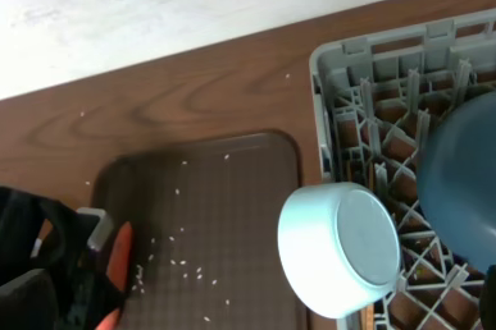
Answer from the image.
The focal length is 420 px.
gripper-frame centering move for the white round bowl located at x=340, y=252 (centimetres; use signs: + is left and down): [-5.4, 13.3]
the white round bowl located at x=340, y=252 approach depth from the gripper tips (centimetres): 18.7
